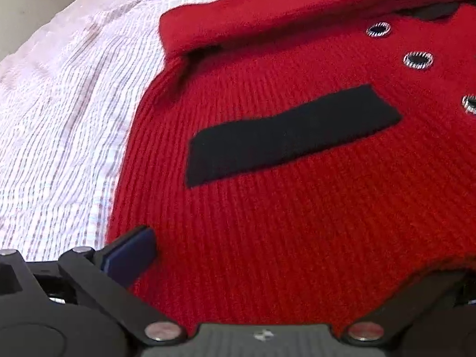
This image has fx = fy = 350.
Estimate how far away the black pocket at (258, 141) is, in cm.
20.2
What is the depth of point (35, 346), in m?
0.047
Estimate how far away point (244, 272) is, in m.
0.134
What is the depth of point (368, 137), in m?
0.175
